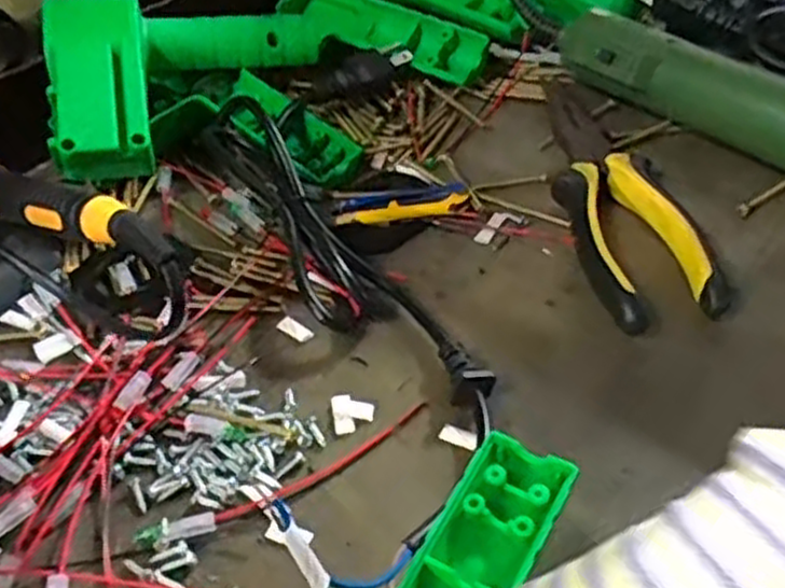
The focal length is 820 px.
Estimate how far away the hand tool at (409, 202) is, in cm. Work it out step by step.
Edge pixels: (334, 216), (469, 197)
True span across the line of sight ≈ 7.0 cm
Span in pixels = sqrt((469 - 334)^2 + (216 - 197)^2) = 136 px
Distance = focal length * true span / span in pixels = 820 * 7.0 / 136 = 42.2 cm
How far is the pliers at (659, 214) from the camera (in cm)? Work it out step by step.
Edge pixels: (552, 81), (711, 318)
True span across the line of sight ≈ 14.3 cm
Span in pixels = sqrt((711 - 552)^2 + (318 - 81)^2) = 285 px
Distance = focal length * true span / span in pixels = 820 * 14.3 / 285 = 41.1 cm
